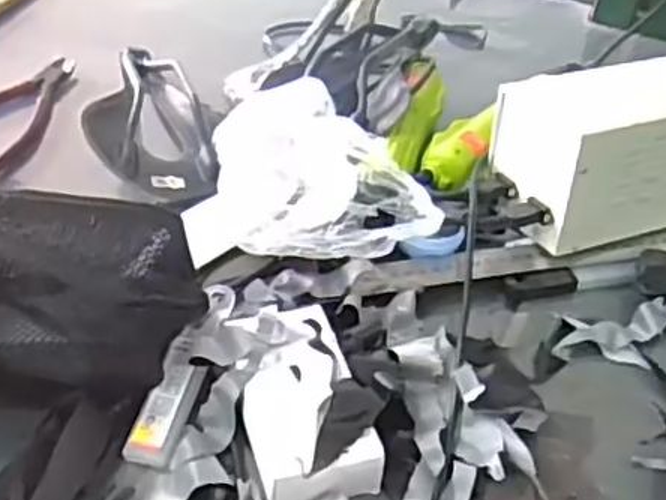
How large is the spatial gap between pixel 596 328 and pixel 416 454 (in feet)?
0.524

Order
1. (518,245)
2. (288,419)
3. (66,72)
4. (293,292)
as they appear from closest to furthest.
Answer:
(288,419)
(293,292)
(518,245)
(66,72)

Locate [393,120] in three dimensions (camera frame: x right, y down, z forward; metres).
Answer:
(0.046, -0.099, 0.686)

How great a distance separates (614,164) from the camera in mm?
591

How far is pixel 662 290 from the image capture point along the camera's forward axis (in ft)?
2.015

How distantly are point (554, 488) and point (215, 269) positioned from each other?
251 millimetres

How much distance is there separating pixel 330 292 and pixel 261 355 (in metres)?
0.092

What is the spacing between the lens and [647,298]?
606mm

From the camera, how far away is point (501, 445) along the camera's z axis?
49.8 centimetres

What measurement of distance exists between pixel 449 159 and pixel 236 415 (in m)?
0.266

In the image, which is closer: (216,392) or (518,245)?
(216,392)

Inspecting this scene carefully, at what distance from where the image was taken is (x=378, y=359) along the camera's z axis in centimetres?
54.9

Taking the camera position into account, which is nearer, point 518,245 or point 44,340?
point 44,340

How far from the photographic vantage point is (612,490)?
0.499 meters

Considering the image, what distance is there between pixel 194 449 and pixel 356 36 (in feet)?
1.403

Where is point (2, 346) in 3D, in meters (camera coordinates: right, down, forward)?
(-0.182, 0.053, 0.475)

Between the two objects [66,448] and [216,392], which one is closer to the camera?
[66,448]

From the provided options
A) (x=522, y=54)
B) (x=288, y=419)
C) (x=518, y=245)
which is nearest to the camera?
(x=288, y=419)

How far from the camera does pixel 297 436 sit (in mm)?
480

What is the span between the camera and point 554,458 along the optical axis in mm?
510

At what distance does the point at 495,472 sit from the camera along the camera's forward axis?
1.578ft

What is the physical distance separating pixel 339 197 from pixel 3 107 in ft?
1.150

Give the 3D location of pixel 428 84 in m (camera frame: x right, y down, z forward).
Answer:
(0.078, -0.135, 0.737)
